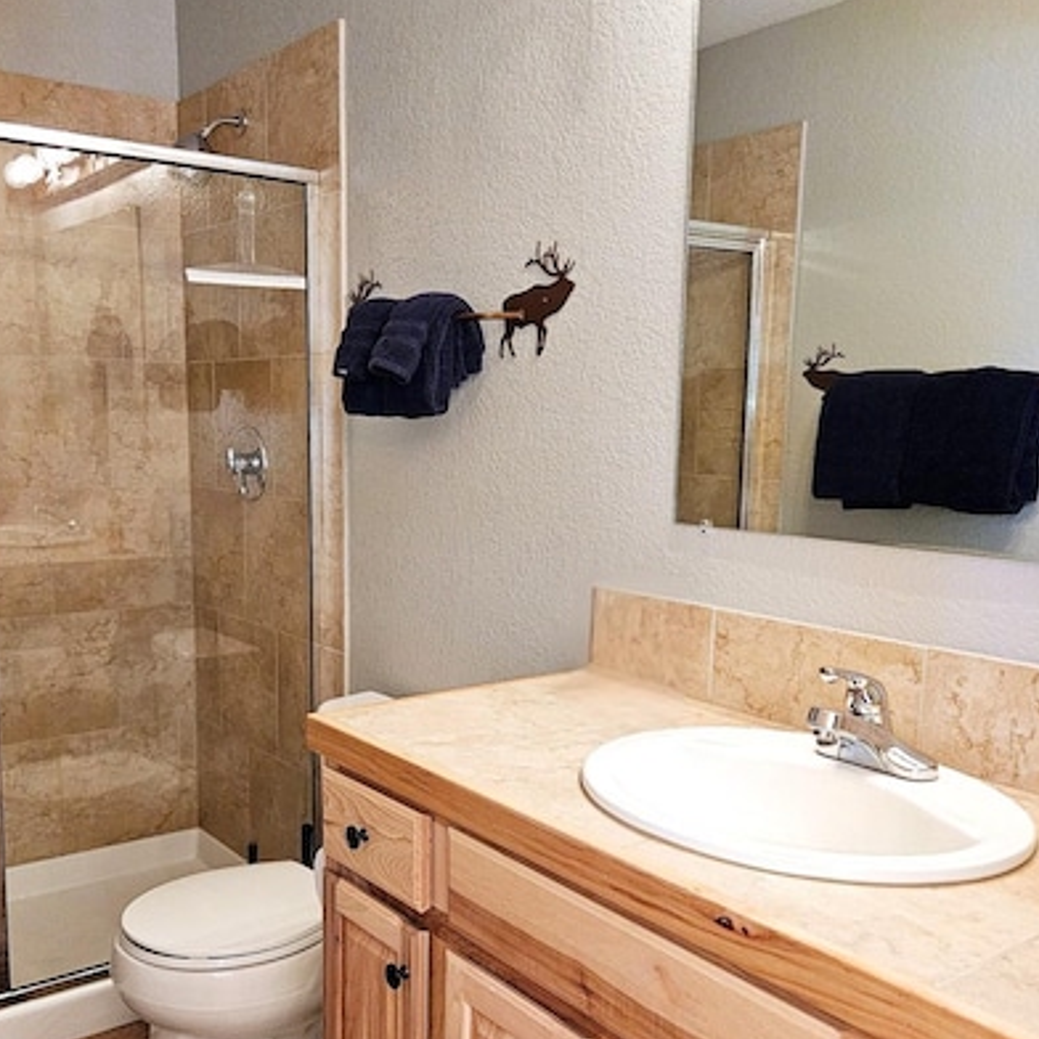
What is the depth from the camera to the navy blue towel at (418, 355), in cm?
215.8
